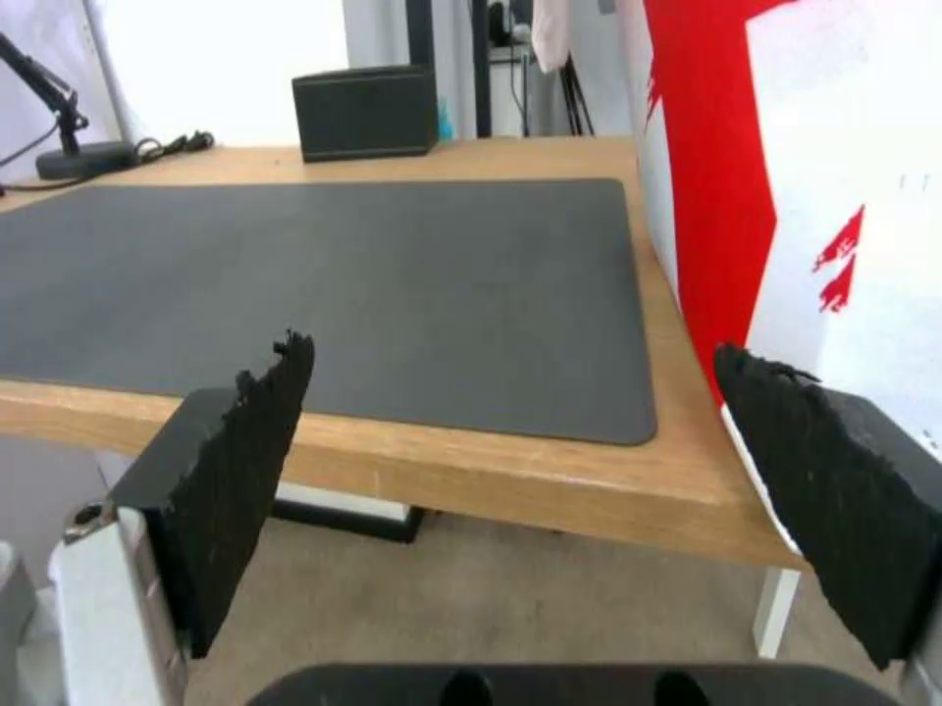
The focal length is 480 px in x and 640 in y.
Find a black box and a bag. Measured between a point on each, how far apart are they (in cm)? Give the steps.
Black box: at (366, 111), depth: about 72.3 cm
Bag: at (813, 197), depth: about 14.9 cm
Offset across the image: about 36.4 cm
Depth offset = 72.3 - 14.9 = 57.4 cm
Total distance = sqrt(offset across the image^2 + depth offset^2) = sqrt(36.4^2 + 57.4^2) = 68.0 cm
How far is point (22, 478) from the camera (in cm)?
101.2
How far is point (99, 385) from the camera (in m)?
0.301
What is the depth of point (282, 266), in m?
0.424
